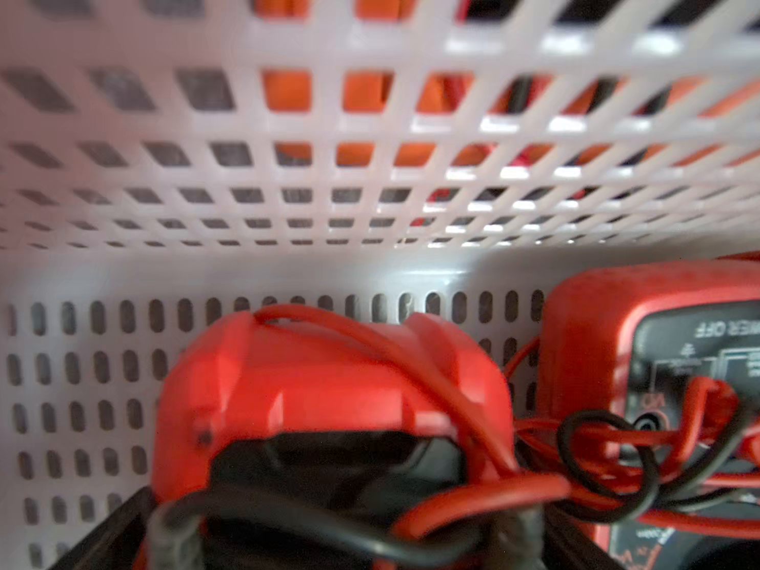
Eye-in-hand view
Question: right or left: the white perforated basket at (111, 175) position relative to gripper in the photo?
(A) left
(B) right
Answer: A

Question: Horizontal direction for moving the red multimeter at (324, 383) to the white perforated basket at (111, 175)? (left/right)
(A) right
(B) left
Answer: B

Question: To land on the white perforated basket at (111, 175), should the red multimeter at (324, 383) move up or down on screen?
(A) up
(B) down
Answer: A

